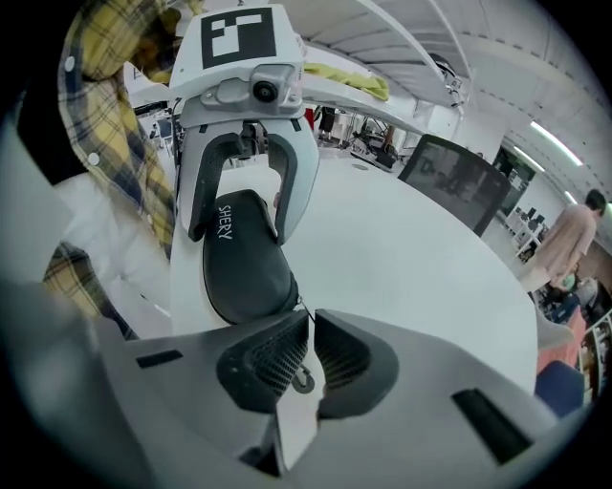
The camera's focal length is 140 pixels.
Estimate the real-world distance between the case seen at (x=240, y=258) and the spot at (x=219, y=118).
133 millimetres.
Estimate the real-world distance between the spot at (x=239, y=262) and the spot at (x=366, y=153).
1089 millimetres.
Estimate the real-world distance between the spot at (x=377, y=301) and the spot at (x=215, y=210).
201 millimetres.
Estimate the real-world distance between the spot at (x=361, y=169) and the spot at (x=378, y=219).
272 millimetres.
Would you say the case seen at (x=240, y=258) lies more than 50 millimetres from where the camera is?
Yes.
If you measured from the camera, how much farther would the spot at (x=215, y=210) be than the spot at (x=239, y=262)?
22 millimetres.
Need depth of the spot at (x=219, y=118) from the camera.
98 millimetres.
